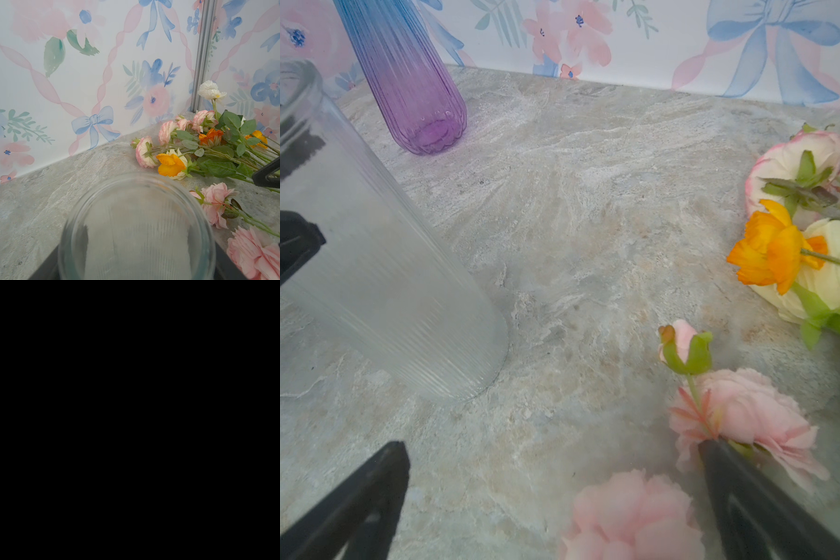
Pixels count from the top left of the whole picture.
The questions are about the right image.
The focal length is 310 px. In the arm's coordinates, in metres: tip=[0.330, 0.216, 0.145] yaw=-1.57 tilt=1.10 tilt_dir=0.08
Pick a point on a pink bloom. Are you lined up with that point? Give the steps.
Pink bloom: at (743, 416)
Where the gripper would land if lowered straight down: (581, 486)
Offset right in the image ≈ 0.087 m
Offset up in the image ≈ 0.026 m
Image right, in the arm's axes = (cos(yaw), sin(yaw)) = (cos(-1.57), sin(-1.57)) = (0.001, -1.000)
Image up, in the arm's axes = (-sin(yaw), cos(yaw)) = (1.000, 0.001)
Move = offset right × image right + offset up × image up = 0.087 × (0.001, -1.000) + 0.026 × (1.000, 0.001) = (0.026, -0.087) m
Target = tip + move = (0.330, 0.216) + (0.026, -0.087) = (0.356, 0.129) m
Length of the move = √(0.026² + (-0.087)²) = 0.091 m
Lined up (within 0.02 m)? 0.091 ≥ 0.02, so no
